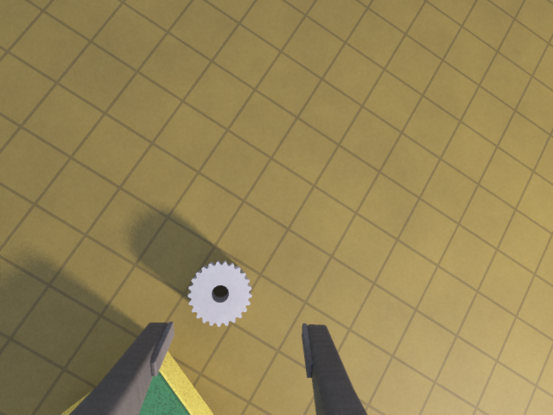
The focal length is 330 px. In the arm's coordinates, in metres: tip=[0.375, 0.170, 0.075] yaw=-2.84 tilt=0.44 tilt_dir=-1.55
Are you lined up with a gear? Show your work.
Gear: at (219, 305)
Going straight down, the gripper lands at: (232, 293)
Error right in the picture ≈ -0.007 m
Error up in the picture ≈ -0.006 m
Picture right, in the arm's axes = (cos(yaw), sin(yaw)) = (cos(-2.84), sin(-2.84)) = (-0.955, -0.297)
Picture up, in the arm's axes = (-sin(yaw), cos(yaw)) = (0.297, -0.955)
Move = error right × picture right + error up × picture up = -0.007 × (-0.955, -0.297) + (-0.006) × (0.297, -0.955) = (0.005, 0.008) m
New position = tip + move = (0.375, 0.170) + (0.005, 0.008) = (0.380, 0.178) m
Distance to move = √(0.005² + 0.008²) = 0.009 m
Lined up (within 0.02 m)? 0.009 < 0.02, so yes
